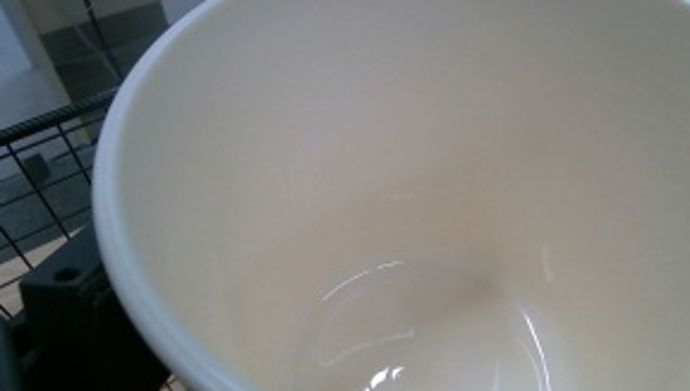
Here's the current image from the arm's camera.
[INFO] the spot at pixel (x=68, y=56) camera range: 148.5 cm.
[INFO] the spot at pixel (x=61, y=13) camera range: 136.7 cm.
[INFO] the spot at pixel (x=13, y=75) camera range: 187.6 cm.
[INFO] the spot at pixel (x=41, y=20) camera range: 135.6 cm.
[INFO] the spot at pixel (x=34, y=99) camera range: 175.4 cm.
